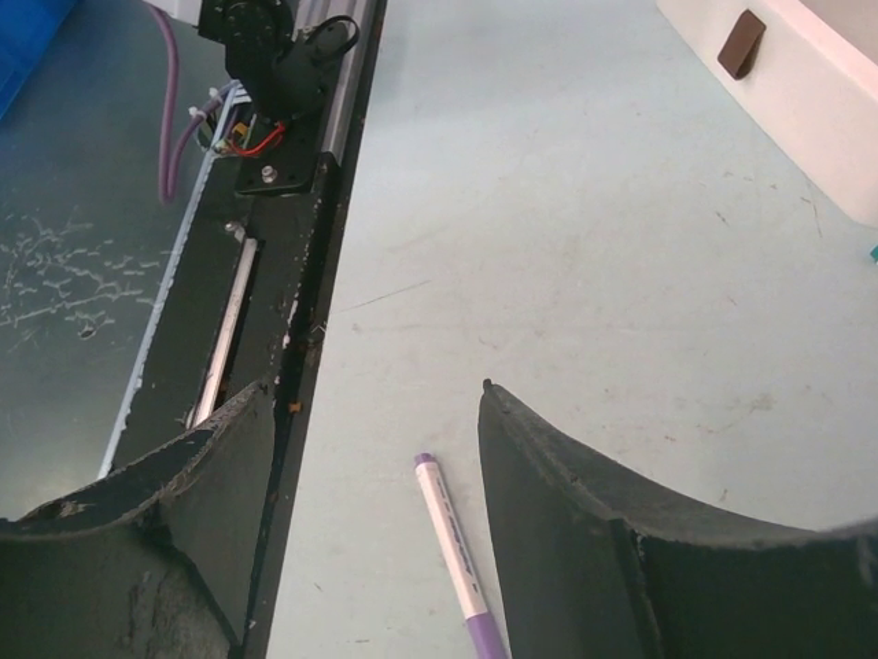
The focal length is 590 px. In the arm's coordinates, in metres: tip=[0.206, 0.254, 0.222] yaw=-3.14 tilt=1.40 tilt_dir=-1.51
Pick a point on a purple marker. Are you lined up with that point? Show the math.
Purple marker: pixel (479, 618)
Spot straight below the gripper: (485, 536)
Offset right in the image ≈ -0.005 m
Offset up in the image ≈ -0.042 m
Image right, in the arm's axes = (cos(yaw), sin(yaw)) = (cos(-3.14), sin(-3.14)) = (-1.000, -0.002)
Image up, in the arm's axes = (-sin(yaw), cos(yaw)) = (0.002, -1.000)
Move = offset right · image right + offset up · image up = -0.005 · (-1.000, -0.002) + (-0.042) · (0.002, -1.000) = (0.005, 0.042) m
Target = tip + move = (0.206, 0.254) + (0.005, 0.042) = (0.211, 0.296) m
Distance to move = √(0.005² + 0.042²) = 0.042 m
Lined up (within 0.02 m)? 0.042 ≥ 0.02, so no
